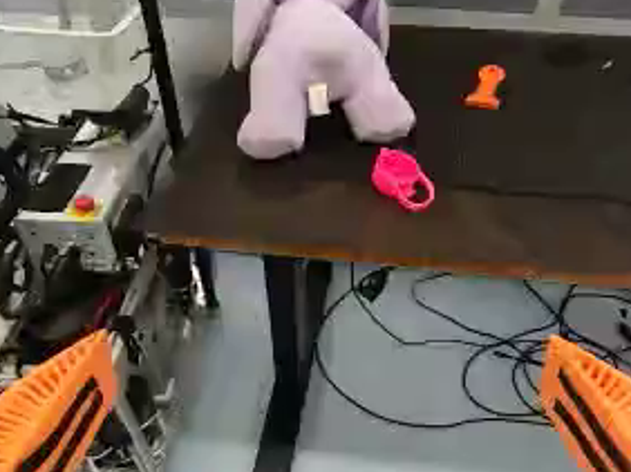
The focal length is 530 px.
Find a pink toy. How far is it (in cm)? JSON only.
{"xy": [406, 182], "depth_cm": 58.2}
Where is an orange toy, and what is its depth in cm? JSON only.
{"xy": [484, 88], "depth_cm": 76.2}
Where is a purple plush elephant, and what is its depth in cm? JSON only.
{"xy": [316, 50], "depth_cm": 59.6}
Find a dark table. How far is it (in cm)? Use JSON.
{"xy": [598, 162], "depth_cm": 64.5}
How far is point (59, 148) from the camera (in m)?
0.859
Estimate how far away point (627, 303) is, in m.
1.329
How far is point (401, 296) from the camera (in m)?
1.342
